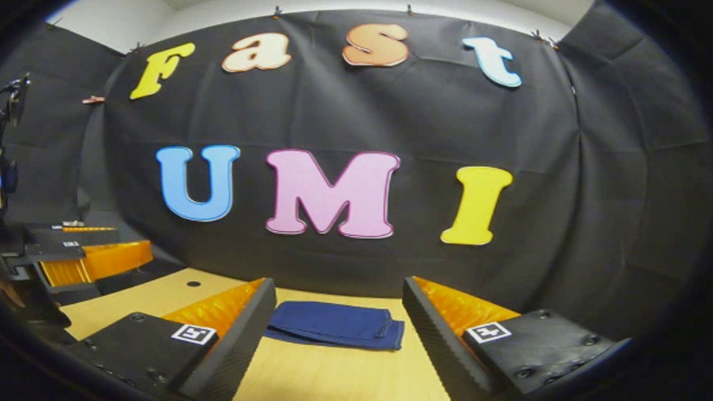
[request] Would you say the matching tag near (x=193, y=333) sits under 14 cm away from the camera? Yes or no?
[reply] Yes.
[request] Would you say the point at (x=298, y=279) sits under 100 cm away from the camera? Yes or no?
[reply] Yes.
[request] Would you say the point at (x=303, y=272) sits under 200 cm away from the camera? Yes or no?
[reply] Yes.
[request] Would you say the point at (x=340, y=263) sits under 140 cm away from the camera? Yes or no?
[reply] Yes.
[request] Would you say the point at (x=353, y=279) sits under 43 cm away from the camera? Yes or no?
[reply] No.
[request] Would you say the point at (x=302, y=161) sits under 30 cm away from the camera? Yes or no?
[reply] No.
